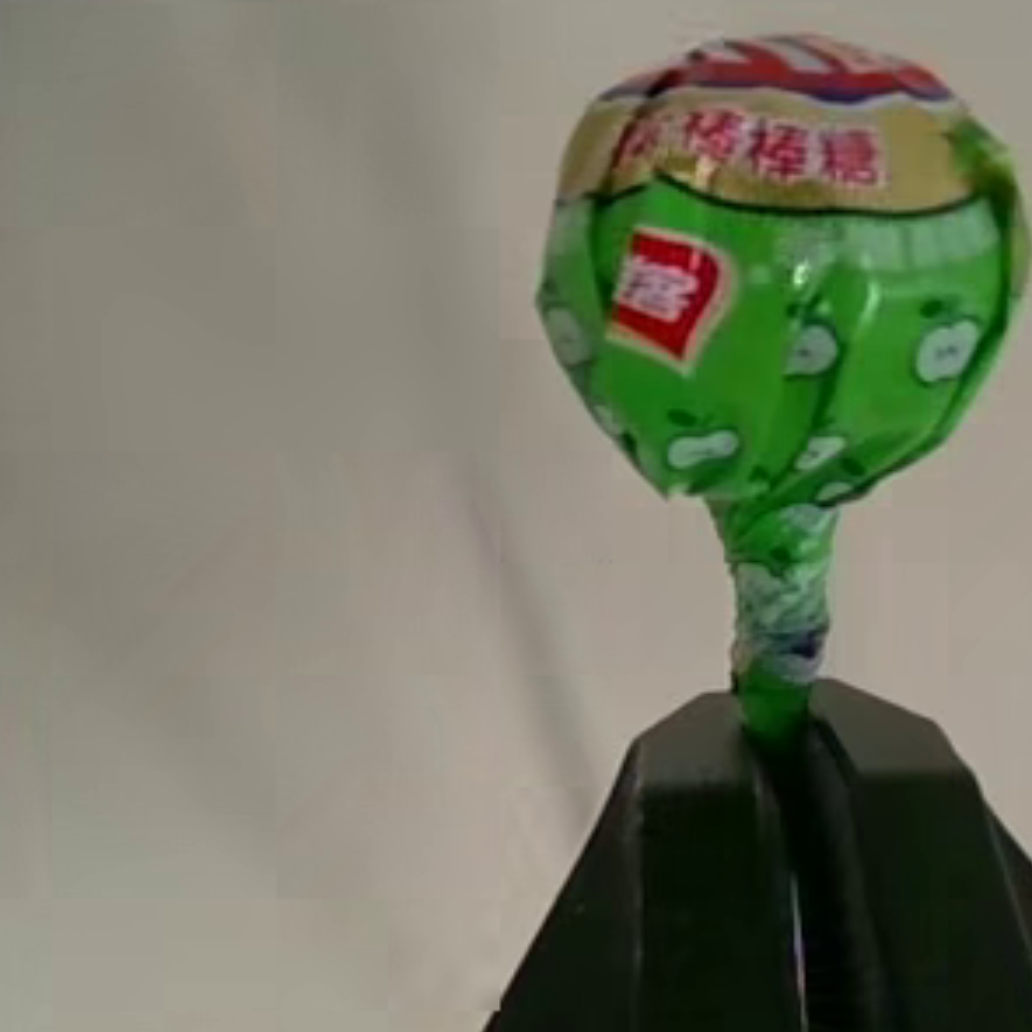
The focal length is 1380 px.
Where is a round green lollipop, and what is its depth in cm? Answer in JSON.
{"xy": [781, 309], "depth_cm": 7.9}
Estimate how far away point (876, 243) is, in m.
0.080
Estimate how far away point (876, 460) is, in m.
0.086
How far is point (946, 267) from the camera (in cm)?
8.2
